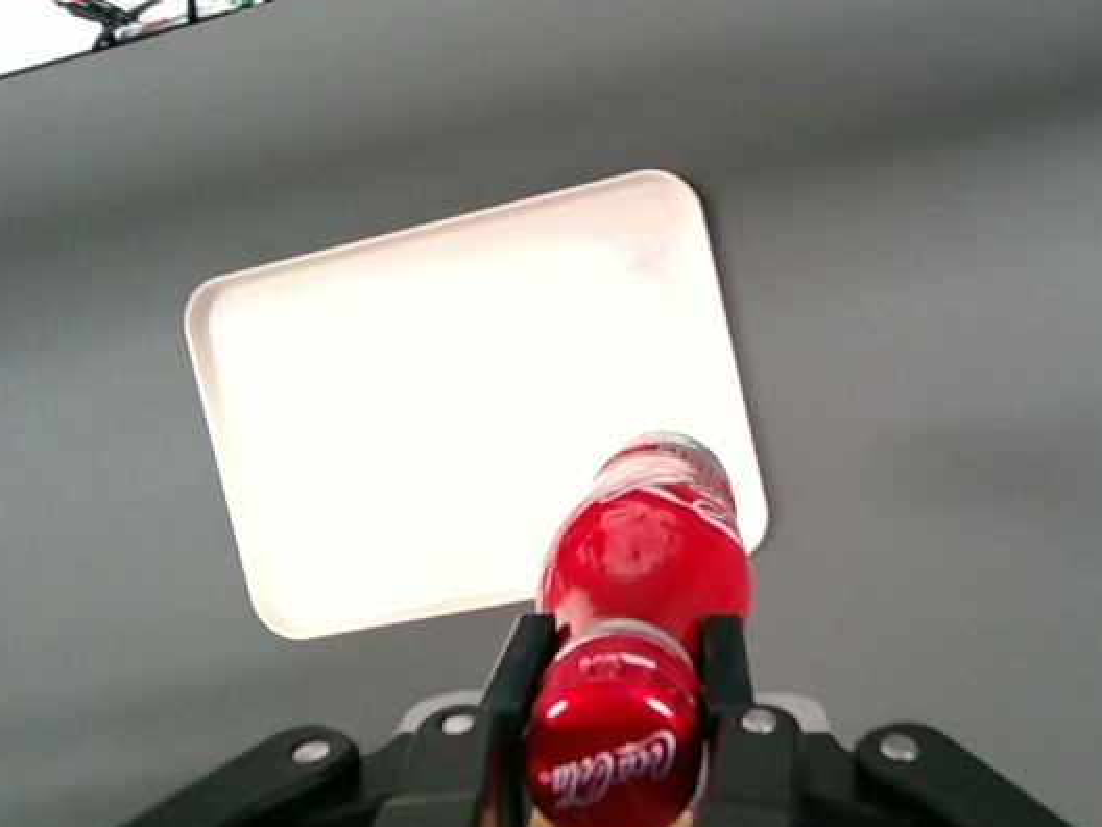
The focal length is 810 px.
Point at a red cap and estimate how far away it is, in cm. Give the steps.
Location: (614, 723)
Endpoints: (526, 738), (700, 738)
Size in the image = 700 - 526 = 174 px
Actual size ≈ 2.6 cm
Depth = focal length × actual size / size in the image = 810 × 2.6 / 174 = 12.1 cm
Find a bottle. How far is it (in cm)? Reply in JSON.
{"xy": [648, 560], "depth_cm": 16.8}
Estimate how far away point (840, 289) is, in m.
0.525
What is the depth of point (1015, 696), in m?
0.533
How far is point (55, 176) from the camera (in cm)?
57.2
